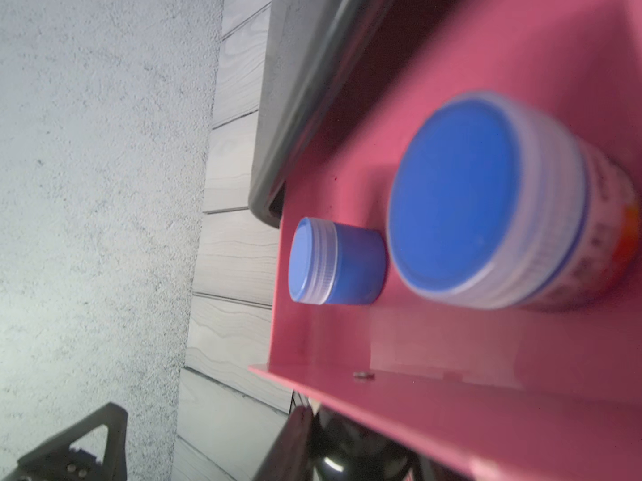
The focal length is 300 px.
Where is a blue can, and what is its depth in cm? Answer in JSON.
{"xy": [338, 258], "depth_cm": 12.7}
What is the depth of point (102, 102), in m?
0.428
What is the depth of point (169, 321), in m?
0.513
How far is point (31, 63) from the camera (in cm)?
38.8
